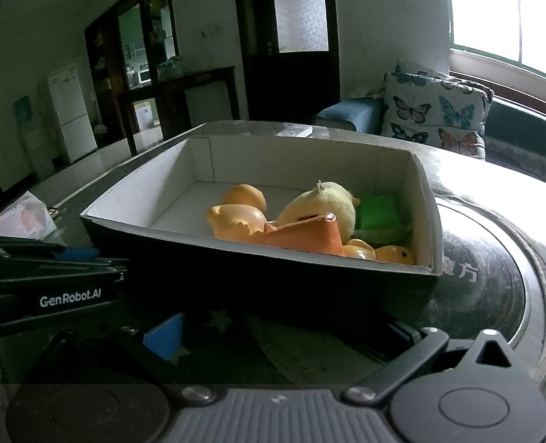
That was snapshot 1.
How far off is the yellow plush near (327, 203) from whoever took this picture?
Approximately 0.211 m.
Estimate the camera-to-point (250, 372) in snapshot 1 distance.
Its depth is about 0.159 m.
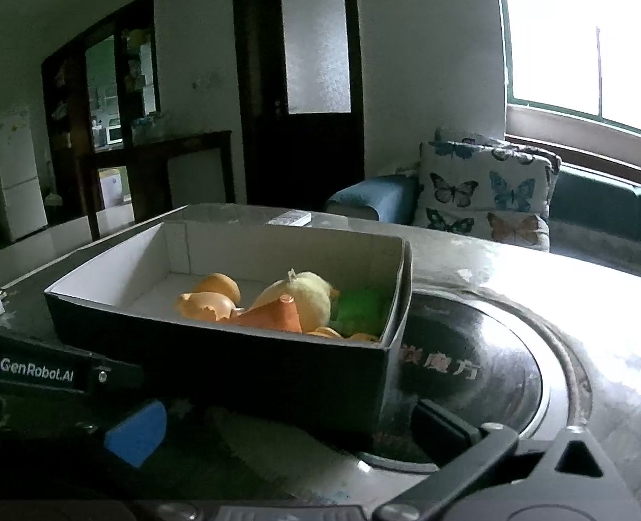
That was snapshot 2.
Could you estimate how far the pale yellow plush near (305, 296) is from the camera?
It's about 0.283 m away.
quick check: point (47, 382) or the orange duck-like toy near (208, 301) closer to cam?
I'd say point (47, 382).
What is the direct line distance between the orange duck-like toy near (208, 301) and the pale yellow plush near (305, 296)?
Around 0.073 m, point to point.
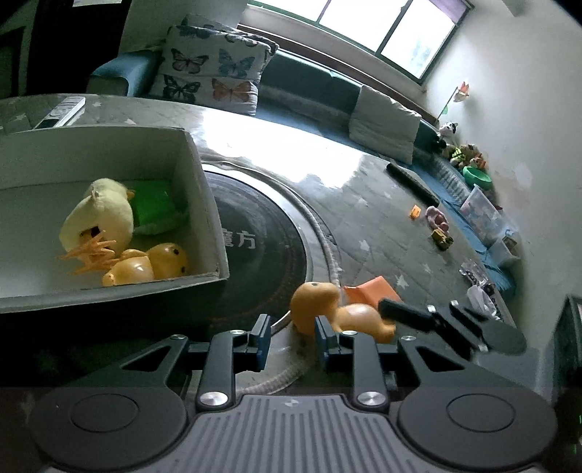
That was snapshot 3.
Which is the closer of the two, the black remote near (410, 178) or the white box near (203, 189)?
The white box sits closer.
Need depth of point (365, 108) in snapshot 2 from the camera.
Roughly 1.974 m from the viewpoint.
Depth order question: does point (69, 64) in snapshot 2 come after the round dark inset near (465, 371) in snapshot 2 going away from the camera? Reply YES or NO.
YES
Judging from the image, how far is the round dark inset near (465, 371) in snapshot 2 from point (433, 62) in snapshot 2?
Around 1.884 m.
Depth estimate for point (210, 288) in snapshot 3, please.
The depth is 0.152 m.
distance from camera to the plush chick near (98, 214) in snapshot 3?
Somewhere near 0.155 m.
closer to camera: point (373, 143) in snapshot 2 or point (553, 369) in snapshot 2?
Should be point (553, 369) in snapshot 2.
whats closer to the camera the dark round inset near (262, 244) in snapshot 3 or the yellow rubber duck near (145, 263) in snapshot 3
The yellow rubber duck, it seems.
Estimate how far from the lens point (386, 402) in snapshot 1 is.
About 0.050 m.
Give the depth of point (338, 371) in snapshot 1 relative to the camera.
0.154 m from the camera.
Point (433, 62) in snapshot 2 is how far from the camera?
The depth is 1.716 m.
